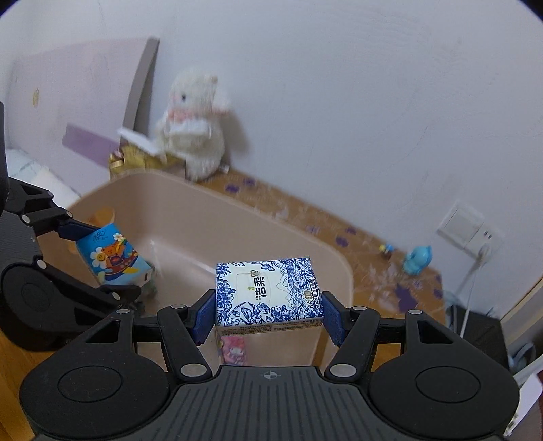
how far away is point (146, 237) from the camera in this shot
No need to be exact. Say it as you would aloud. Thirty-five centimetres.
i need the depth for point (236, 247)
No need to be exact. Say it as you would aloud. Thirty-one centimetres.
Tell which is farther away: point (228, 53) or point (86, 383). Point (228, 53).
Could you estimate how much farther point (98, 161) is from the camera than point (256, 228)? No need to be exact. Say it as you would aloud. Thirty-two centimetres.
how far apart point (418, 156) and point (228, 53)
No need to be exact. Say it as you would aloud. Forty-five centimetres.
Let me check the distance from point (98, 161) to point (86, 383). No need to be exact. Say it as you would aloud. Seventy-eight centimetres.
